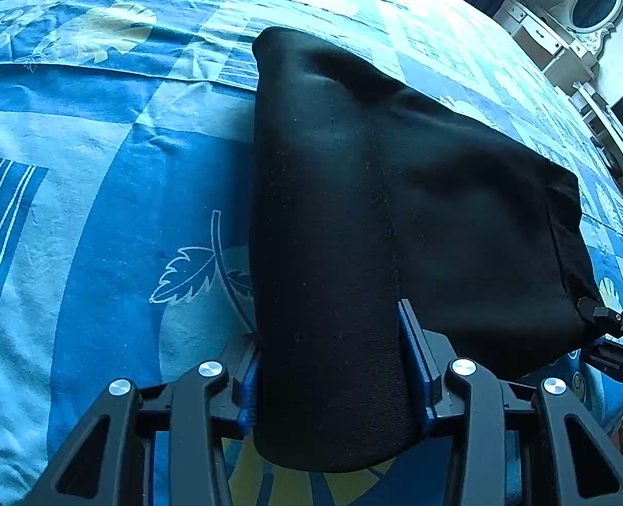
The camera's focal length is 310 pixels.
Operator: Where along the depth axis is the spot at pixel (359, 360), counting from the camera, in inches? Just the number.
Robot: 3.4
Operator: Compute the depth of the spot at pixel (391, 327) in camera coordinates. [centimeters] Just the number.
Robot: 9.7
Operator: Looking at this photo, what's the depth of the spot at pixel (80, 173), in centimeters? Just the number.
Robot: 13.6
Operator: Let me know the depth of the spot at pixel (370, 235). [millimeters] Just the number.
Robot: 110
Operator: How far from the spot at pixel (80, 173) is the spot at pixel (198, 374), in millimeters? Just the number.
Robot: 137
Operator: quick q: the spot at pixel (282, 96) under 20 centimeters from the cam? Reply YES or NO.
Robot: YES
